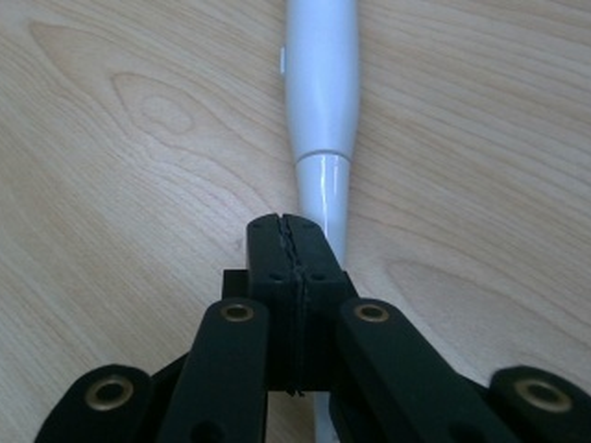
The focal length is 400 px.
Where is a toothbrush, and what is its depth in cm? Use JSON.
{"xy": [320, 56], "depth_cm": 12.7}
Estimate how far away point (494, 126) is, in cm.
13.0
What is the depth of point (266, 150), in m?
0.139
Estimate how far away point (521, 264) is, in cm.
11.3
